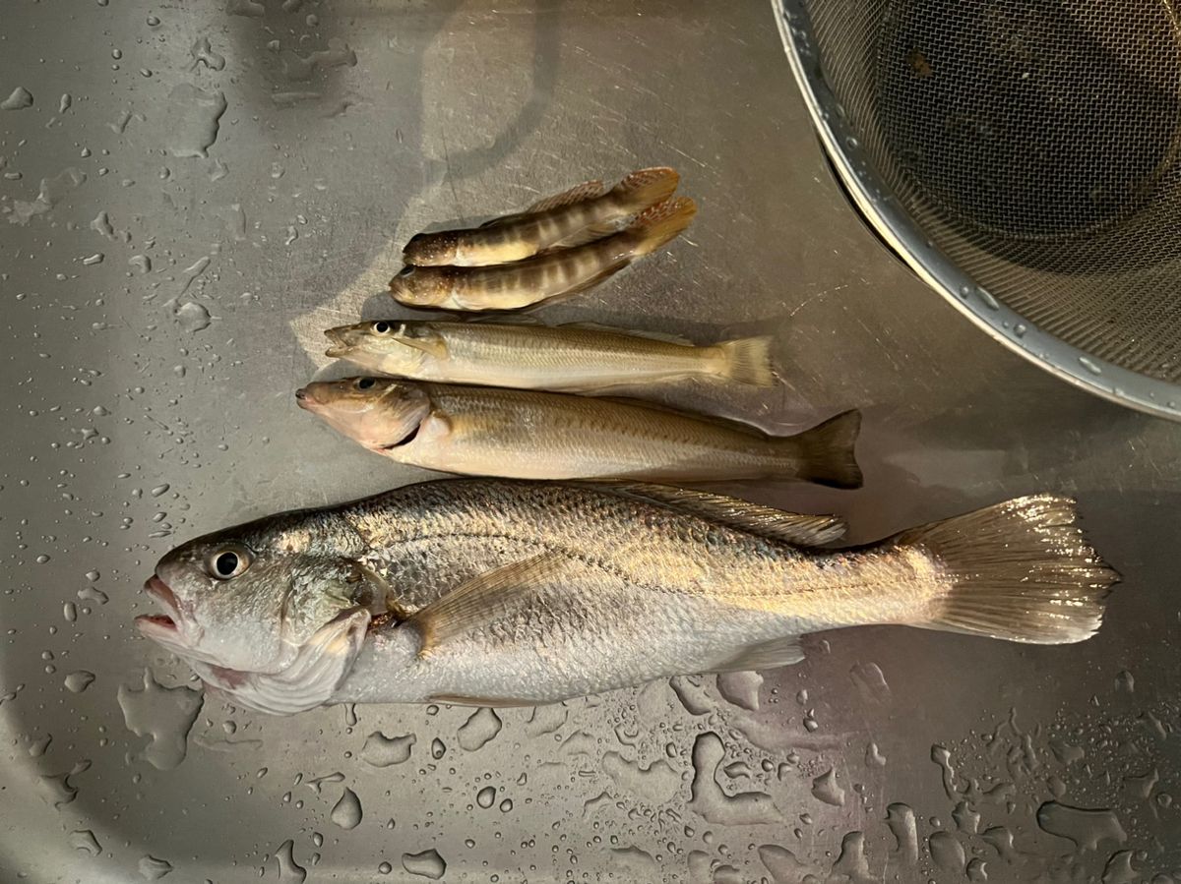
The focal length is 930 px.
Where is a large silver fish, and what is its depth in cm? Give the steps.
Location: (590, 593)
Opposite edges: (136, 620), (1106, 571)
Apparent size = √((1106 − 136)² + (620 − 571)²) = 971 px
Real size ≈ 29.5 cm
Depth = focal length × real size ÷ apparent size = 930 × 29.5 ÷ 971 = 28.3 cm
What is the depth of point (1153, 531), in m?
0.333
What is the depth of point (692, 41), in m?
0.346
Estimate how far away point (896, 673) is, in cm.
33.0
